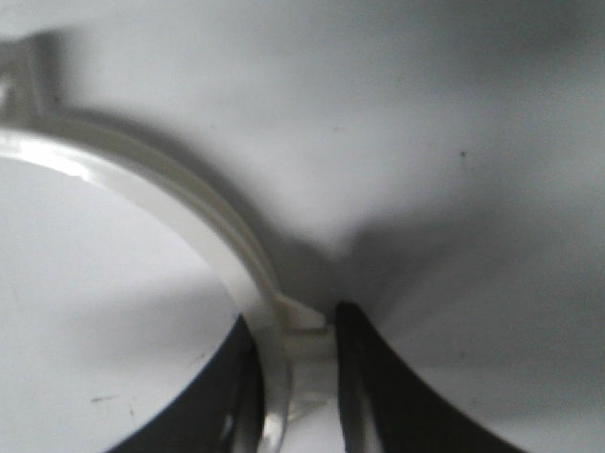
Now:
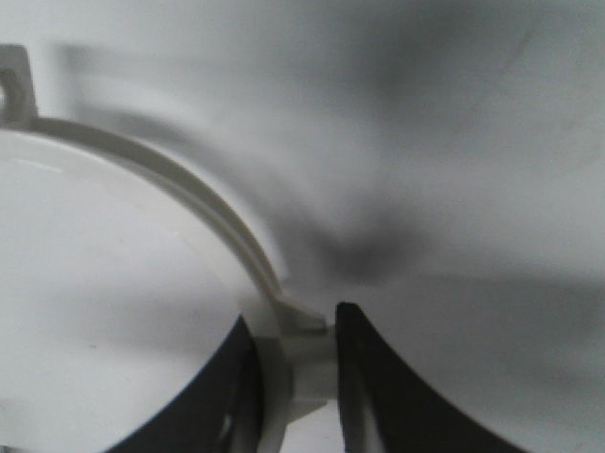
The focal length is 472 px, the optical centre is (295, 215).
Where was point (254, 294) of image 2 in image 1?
moved
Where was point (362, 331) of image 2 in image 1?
on the gripper
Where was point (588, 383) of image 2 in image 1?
out of view
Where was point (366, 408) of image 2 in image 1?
on the gripper
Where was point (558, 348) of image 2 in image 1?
out of view
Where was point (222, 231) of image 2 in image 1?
moved
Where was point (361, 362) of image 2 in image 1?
on the gripper
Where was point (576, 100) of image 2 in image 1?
out of view
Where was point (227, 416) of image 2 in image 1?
on the gripper
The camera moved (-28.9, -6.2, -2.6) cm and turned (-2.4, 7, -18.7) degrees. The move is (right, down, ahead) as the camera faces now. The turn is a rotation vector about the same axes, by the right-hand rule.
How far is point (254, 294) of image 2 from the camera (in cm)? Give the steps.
In image 1: it moved, so can't triangulate
Estimated depth ≈ 9.3 cm
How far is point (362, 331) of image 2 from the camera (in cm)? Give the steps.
In image 1: it moves with the camera, so can't triangulate
Estimated depth ≈ 9.5 cm
